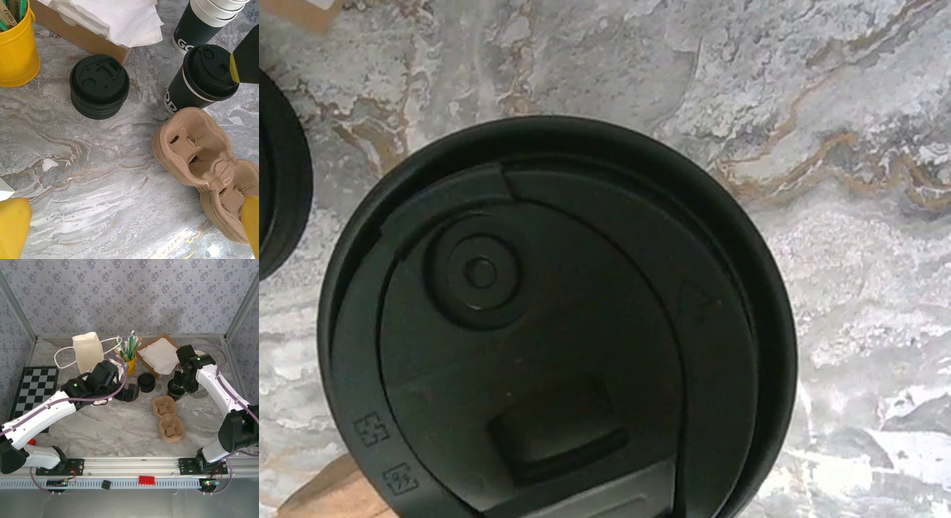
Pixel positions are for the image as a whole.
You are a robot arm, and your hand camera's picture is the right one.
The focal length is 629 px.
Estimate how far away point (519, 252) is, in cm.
9.8
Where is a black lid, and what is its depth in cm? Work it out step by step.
Location: (558, 356)
Edge pixels: (378, 490), (740, 209)
Apparent size = √((740 − 378)² + (490 − 209)²) = 458 px
True size ≈ 7.8 cm
Distance from the camera = focal length × true size / apparent size = 629 × 7.8 / 458 = 10.7 cm
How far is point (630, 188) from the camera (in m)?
0.10
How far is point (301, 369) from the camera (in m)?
0.24
